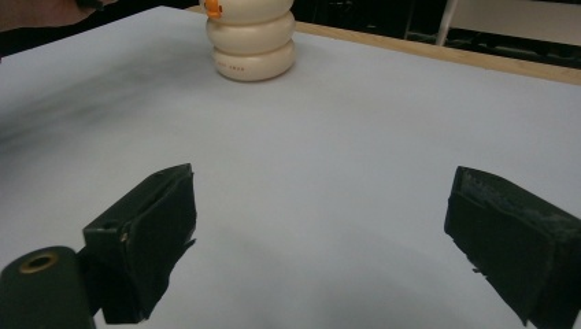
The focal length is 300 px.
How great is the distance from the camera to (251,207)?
211 mm

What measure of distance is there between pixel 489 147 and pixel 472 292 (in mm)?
137

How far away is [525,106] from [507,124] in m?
0.043

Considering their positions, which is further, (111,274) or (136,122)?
(136,122)

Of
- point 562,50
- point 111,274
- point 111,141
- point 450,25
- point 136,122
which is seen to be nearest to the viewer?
point 111,274

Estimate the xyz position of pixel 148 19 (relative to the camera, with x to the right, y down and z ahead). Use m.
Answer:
(-0.258, -0.264, 0.540)

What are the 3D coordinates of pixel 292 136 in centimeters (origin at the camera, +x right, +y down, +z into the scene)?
(0.2, -2.5, 26.9)

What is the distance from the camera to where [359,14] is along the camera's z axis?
1.874 m

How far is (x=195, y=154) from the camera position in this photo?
0.256 m

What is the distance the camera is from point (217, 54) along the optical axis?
0.338 m

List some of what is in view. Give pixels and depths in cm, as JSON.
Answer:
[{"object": "cream ribbed holder", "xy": [252, 47], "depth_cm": 31.6}]

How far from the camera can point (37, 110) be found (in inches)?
12.71

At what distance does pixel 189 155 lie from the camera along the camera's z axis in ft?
0.839

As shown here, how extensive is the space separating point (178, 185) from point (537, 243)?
0.271 ft

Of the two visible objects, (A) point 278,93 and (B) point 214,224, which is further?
(A) point 278,93

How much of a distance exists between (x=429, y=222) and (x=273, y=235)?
0.103m

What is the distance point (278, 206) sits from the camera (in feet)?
0.692

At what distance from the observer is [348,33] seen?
0.500m
